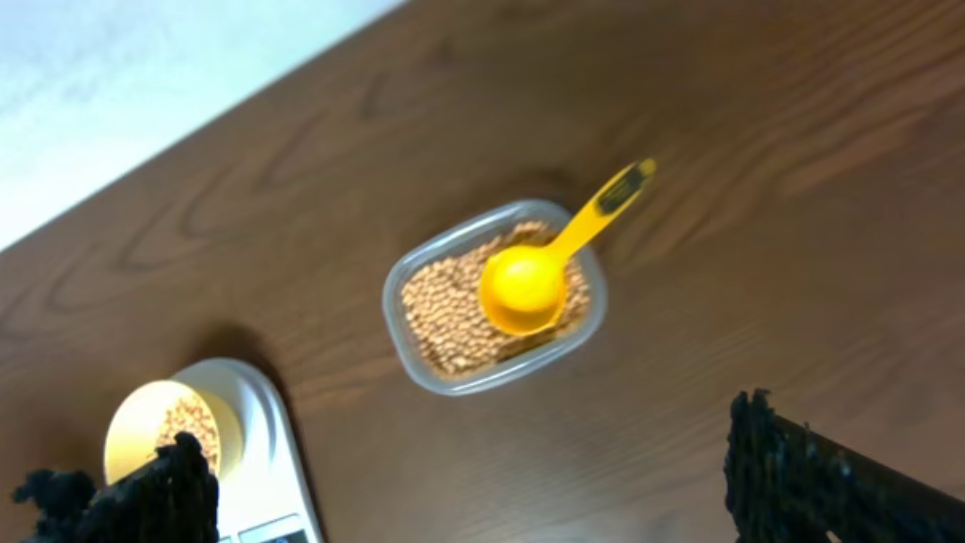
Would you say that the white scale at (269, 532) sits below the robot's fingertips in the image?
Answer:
Yes.
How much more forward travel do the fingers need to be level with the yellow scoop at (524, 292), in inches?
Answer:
The yellow scoop at (524, 292): 10.9 in.
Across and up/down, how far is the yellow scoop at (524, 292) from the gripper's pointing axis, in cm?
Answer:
It's 5.3 cm to the right and 9.4 cm down.
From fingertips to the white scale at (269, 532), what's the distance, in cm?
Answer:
About 43.6 cm.
